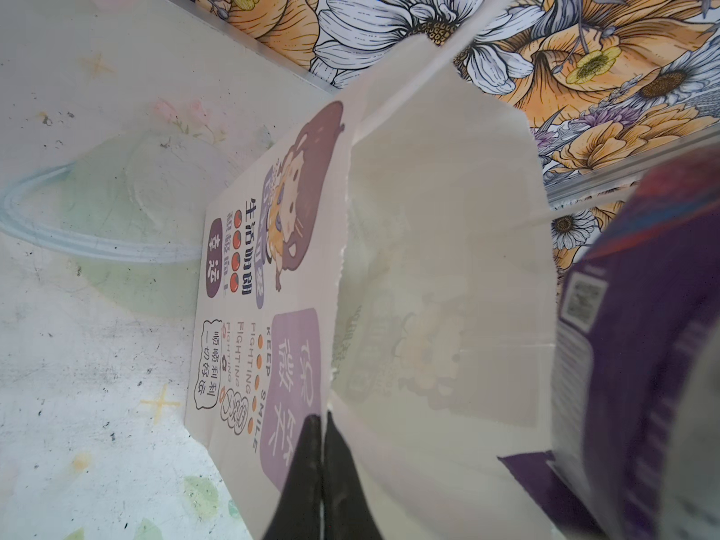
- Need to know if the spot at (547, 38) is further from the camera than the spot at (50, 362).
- Yes.
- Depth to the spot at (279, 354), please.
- Around 13.2 cm.
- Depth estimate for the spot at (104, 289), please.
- Around 24.9 cm.
